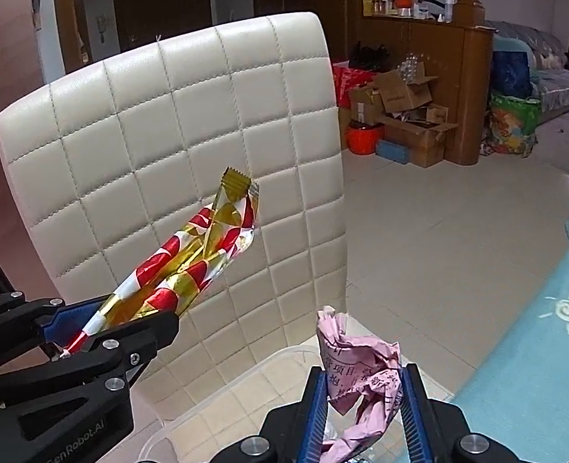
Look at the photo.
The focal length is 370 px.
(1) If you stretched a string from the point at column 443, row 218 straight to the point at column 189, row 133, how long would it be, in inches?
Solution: Approximately 59.9 inches.
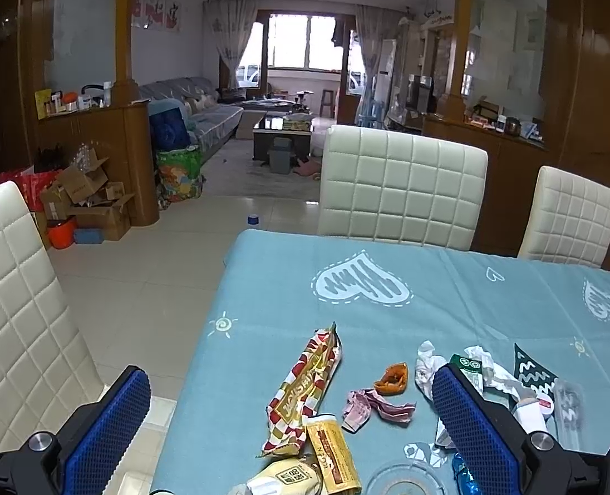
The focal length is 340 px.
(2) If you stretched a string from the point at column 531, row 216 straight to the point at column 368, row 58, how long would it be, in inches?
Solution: Approximately 208.5 inches.
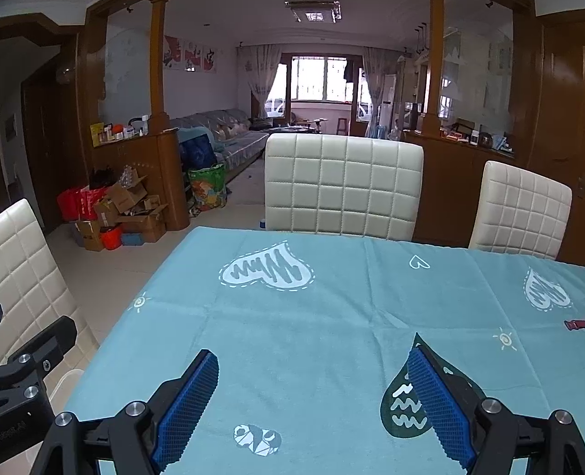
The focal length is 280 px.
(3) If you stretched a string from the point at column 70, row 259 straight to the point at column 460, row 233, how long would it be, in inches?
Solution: Approximately 131.7 inches.
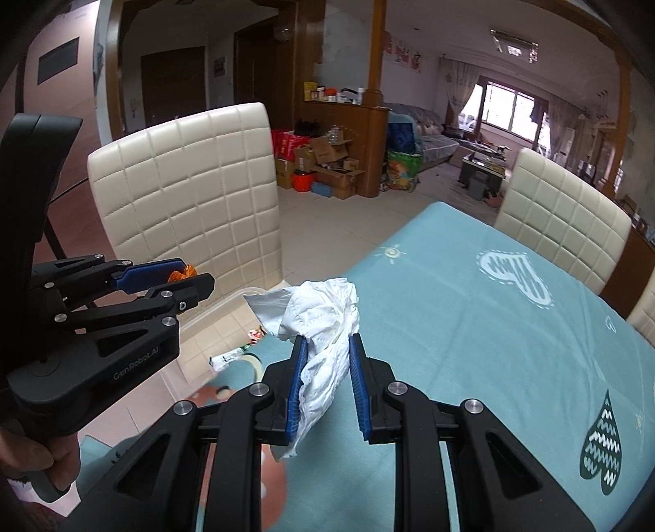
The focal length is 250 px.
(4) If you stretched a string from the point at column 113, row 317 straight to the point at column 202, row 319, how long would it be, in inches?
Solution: Approximately 22.1 inches.
